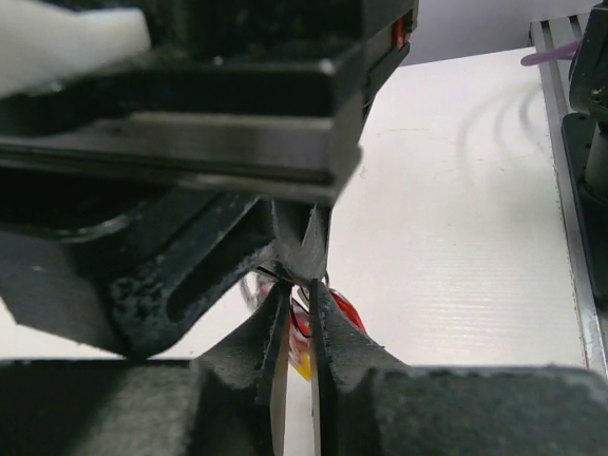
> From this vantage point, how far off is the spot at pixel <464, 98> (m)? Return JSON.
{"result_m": 0.452}
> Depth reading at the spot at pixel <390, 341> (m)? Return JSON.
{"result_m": 0.289}
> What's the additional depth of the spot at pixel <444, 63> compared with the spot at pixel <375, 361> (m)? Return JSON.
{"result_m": 0.434}
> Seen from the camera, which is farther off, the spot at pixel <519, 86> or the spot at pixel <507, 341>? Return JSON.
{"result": "spot at pixel <519, 86>"}
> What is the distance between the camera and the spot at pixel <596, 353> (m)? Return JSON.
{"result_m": 0.247}
